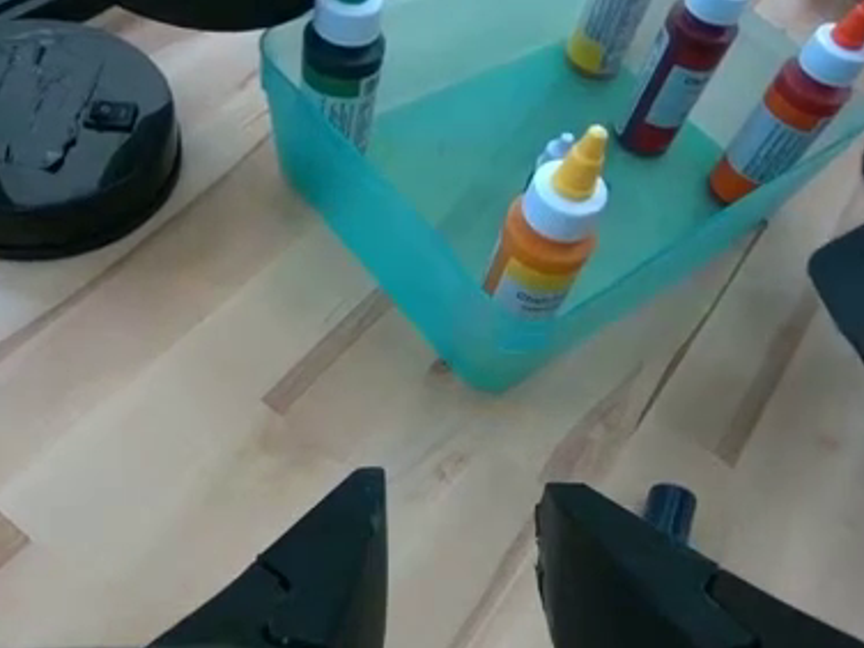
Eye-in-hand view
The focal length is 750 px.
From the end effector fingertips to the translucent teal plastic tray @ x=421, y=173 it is 30 cm.
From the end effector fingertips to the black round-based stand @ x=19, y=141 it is 30 cm.
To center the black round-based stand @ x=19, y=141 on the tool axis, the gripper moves 18 cm left and 4 cm up.
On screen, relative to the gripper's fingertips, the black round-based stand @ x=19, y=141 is higher.
